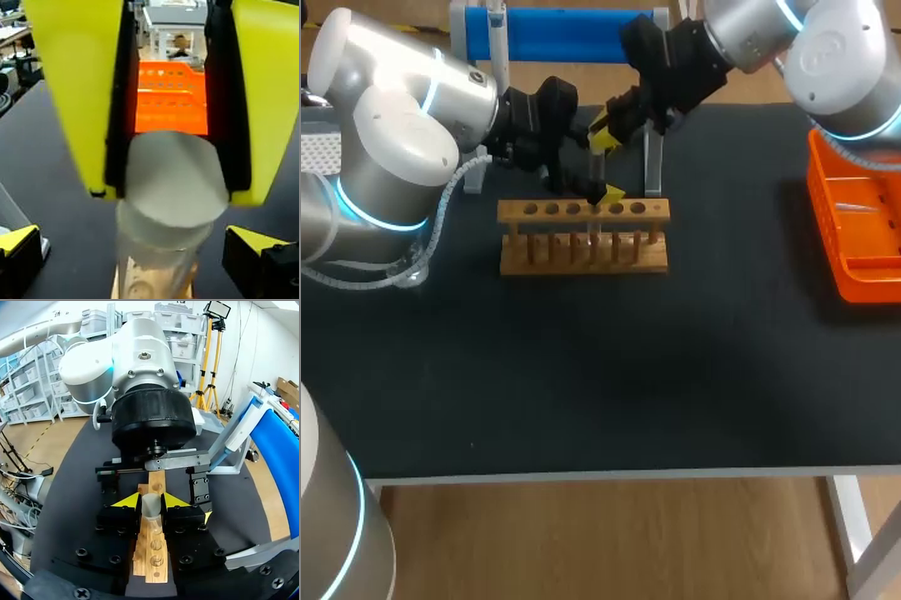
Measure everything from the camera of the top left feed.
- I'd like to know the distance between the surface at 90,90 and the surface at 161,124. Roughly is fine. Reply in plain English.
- The estimated distance from the surface at 161,124 to the surface at 90,90 is 36 cm.
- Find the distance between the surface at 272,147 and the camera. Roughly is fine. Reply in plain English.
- The surface at 272,147 appears at a camera distance of 7 cm.
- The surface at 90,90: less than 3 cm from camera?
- No
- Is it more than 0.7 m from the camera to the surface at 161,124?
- No
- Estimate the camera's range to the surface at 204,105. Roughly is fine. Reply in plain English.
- The surface at 204,105 is at a depth of 39 cm.
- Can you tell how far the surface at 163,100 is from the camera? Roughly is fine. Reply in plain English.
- The surface at 163,100 has a depth from the camera of 39 cm.
